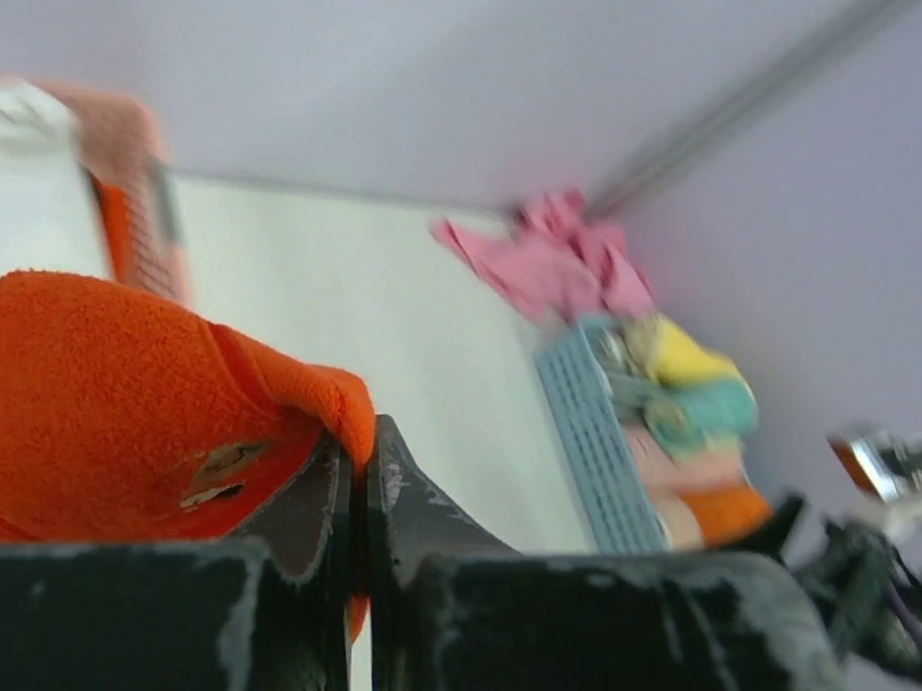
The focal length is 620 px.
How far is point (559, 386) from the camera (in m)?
0.728
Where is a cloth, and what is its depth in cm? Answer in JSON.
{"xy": [561, 272], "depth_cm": 80.7}
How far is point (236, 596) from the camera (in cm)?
3.2
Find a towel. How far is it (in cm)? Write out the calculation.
Location: (697, 416)
Endpoints: (692, 386), (710, 447)
Size in pixels = sqrt((710 - 692)^2 + (447 - 386)^2) = 64 px
True size ≈ 6.9 cm
Depth = focal length * true size / size in pixels = 620 * 6.9 / 64 = 66.8 cm
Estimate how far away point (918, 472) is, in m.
0.367
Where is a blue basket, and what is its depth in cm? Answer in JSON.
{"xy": [625, 526], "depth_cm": 64.6}
